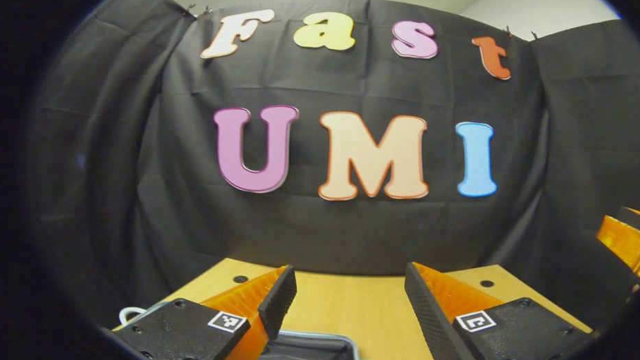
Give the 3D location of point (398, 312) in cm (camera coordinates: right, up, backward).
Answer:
(19.3, -40.9, -46.6)

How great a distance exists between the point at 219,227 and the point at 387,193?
0.611m

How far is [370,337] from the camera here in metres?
0.379

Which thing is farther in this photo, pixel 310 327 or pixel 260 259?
pixel 260 259

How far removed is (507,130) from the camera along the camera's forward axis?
58.9 centimetres

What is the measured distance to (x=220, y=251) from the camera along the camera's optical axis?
2.553ft

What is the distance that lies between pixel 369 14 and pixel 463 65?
0.439 meters

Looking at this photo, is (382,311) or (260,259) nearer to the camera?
(382,311)

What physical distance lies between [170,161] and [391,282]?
944mm

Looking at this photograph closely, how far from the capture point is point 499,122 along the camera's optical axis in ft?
1.952

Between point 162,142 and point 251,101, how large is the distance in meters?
0.431

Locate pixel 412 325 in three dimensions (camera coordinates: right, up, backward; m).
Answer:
(0.212, -0.417, -0.403)

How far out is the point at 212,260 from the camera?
0.779 metres

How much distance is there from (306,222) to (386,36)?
80.1 centimetres

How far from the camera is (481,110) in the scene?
60.4cm

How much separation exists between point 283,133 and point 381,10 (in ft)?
2.361

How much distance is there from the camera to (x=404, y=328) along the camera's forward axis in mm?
395

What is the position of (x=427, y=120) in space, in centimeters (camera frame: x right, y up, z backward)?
(34.0, 21.8, -62.6)

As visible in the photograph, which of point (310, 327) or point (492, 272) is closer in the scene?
point (310, 327)

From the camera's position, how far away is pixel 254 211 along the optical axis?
2.327 ft

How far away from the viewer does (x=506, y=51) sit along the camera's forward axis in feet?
1.832

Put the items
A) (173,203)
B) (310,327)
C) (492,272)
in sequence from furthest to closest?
(173,203)
(492,272)
(310,327)

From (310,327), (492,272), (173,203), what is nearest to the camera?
(310,327)
